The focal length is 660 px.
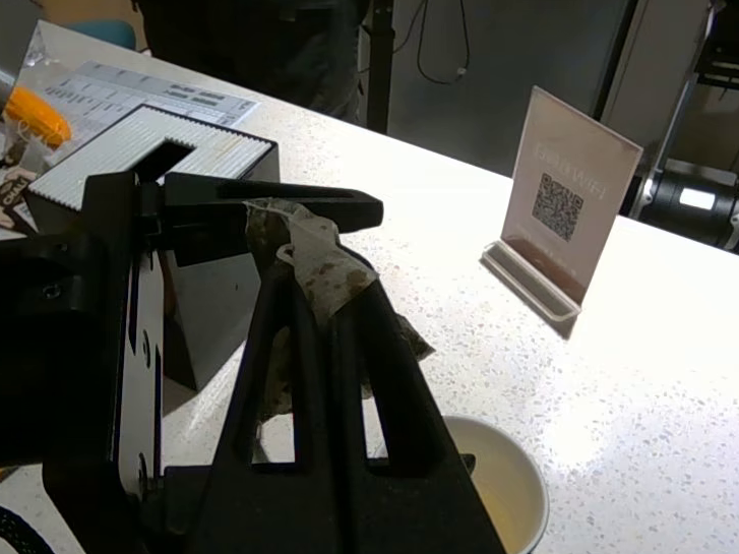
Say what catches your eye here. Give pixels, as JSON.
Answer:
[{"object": "tea bag", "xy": [328, 266]}]

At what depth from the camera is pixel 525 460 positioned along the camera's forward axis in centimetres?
36.8

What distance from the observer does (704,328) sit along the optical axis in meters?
0.571

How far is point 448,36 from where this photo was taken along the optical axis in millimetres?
1808

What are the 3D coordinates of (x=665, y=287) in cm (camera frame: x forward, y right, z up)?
(60.3, 24.7, -1.0)

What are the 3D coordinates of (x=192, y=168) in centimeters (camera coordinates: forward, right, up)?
(45.4, -12.6, 7.7)

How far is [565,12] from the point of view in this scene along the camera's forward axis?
1.625 m

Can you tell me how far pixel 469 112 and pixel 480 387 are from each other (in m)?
1.558

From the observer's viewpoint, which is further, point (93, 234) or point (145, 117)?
point (145, 117)

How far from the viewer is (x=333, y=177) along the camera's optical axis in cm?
70.8

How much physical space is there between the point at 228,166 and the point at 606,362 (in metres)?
0.327

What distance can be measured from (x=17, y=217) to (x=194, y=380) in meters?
0.296

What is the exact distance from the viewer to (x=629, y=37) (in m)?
1.692

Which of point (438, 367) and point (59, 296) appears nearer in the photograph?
point (59, 296)

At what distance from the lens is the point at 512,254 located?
62.0cm

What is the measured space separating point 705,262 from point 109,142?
51.9 cm

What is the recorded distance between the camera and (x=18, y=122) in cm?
72.0

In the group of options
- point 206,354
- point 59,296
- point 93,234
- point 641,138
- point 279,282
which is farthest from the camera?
point 641,138
